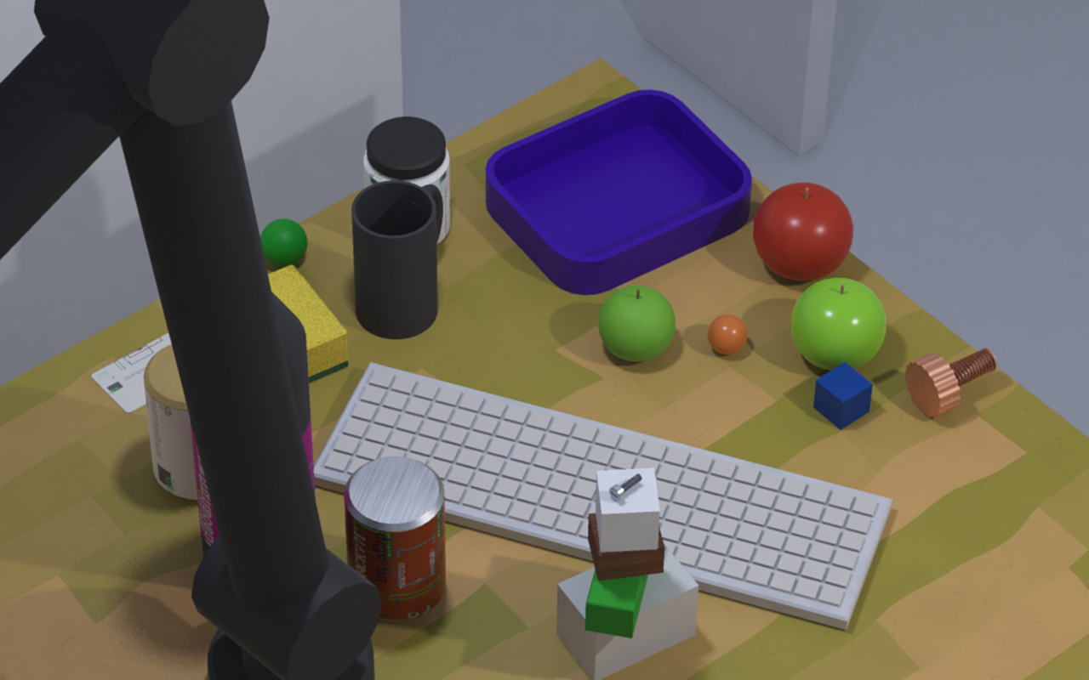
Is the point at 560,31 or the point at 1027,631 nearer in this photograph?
the point at 1027,631

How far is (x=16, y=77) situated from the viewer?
1914 mm

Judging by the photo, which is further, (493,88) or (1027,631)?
(493,88)

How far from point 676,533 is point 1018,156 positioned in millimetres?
1764

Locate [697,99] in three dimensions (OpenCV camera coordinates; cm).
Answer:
(19.5, -30.8, 427.2)

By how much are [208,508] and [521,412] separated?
0.29 m

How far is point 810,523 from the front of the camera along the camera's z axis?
2.56m

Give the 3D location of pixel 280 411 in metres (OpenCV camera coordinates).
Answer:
(-0.174, 0.047, 2.195)

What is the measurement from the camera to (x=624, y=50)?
4.34 metres

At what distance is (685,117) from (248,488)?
75.8 cm

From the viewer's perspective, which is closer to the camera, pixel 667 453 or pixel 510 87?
pixel 667 453

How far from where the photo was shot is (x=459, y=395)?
104.33 inches

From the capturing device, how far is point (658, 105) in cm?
288.0

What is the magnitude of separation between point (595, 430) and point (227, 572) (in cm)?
38.1

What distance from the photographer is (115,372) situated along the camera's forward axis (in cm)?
268.6

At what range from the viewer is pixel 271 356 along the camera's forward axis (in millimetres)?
2154

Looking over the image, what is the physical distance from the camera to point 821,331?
265.1 centimetres
